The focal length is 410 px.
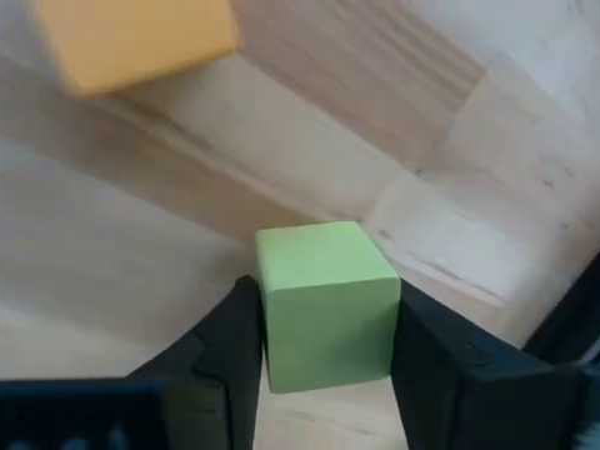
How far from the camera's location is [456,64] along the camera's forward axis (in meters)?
0.122

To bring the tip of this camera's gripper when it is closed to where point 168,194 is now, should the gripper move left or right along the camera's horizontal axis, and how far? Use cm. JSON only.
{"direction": "left", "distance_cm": 4.2}

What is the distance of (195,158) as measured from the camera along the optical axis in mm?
108

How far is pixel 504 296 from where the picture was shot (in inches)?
6.62

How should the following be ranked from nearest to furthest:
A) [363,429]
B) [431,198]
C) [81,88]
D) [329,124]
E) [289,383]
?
[81,88], [289,383], [329,124], [431,198], [363,429]

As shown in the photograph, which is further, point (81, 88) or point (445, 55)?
point (445, 55)

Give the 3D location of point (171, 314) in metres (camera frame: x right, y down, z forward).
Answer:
(-0.040, 0.028, 0.124)

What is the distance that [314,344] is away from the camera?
0.297 feet

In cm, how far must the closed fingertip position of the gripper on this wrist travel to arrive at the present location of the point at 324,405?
7.4

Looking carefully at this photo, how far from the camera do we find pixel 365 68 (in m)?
0.114

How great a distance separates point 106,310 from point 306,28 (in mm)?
97

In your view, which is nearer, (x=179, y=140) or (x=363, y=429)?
(x=179, y=140)

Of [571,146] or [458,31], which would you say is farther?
[571,146]

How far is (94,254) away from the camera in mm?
109

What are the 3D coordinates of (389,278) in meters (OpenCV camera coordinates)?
(0.019, 0.012, 0.088)

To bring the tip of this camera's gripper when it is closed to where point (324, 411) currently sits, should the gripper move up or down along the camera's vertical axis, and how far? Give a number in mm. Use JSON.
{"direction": "down", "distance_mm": 56}

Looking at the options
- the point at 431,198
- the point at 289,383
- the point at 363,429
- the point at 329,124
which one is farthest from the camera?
the point at 363,429

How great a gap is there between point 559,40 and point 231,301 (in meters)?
0.131

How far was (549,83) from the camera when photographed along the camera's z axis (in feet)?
0.447

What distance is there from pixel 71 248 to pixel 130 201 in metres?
0.020

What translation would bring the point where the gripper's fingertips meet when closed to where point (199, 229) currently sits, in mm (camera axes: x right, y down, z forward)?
(-35, -18, 7)

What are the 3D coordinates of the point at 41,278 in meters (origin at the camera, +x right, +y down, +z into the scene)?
(-0.071, 0.015, 0.107)

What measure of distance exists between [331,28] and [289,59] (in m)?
0.014

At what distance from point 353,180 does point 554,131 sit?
0.253 ft

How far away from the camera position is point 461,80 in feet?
0.410

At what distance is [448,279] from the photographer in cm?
15.5

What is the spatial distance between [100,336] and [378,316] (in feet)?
0.275
